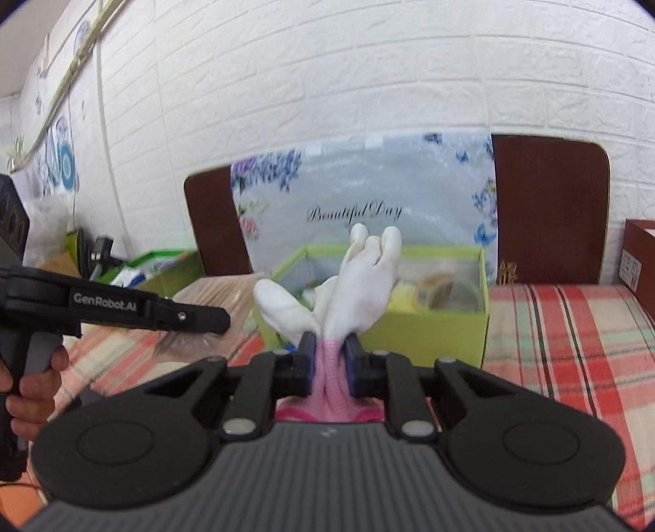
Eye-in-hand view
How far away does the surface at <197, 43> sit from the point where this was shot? 49 centimeters.
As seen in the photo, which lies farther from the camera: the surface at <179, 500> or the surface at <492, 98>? My answer is the surface at <492, 98>.
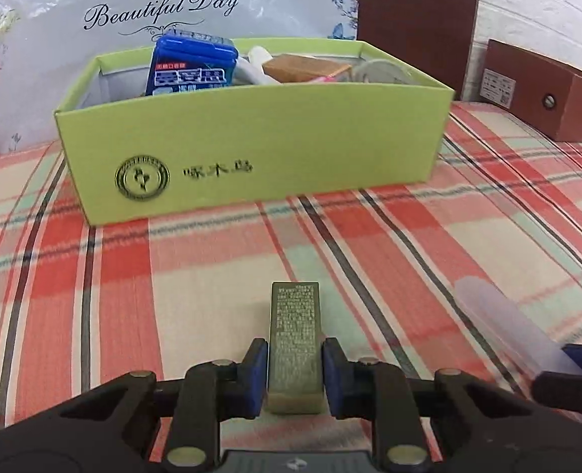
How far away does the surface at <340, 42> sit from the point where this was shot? 35 centimeters.
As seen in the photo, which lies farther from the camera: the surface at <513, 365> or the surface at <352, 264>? My answer is the surface at <352, 264>.
